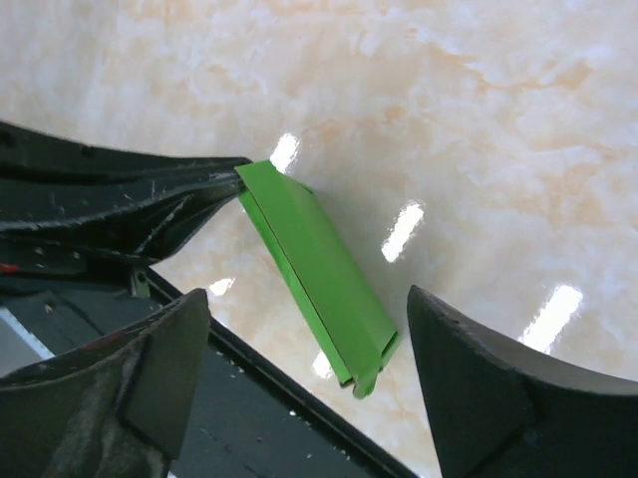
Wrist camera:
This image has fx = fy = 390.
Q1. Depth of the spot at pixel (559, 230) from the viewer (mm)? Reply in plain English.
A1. Along the camera's viewing axis, the spot at pixel (559, 230) is 242 millimeters out.

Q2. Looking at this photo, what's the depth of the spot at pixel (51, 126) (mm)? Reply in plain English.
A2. The estimated depth of the spot at pixel (51, 126) from the camera is 392 millimeters.

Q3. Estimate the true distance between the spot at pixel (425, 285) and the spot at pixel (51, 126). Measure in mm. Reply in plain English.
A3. The actual distance between the spot at pixel (425, 285) and the spot at pixel (51, 126) is close to 395 millimeters.

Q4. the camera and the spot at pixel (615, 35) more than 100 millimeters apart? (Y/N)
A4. Y

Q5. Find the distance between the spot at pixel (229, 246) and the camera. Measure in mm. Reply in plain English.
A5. The spot at pixel (229, 246) lies at roughly 322 millimeters from the camera.

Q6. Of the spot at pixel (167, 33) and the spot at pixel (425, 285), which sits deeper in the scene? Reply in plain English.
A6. Ranking the spot at pixel (167, 33) and the spot at pixel (425, 285) by depth, the farther comes out as the spot at pixel (167, 33).

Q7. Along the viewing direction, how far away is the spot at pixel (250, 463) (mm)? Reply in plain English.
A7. Seen from the camera, the spot at pixel (250, 463) lies at a depth of 308 millimeters.

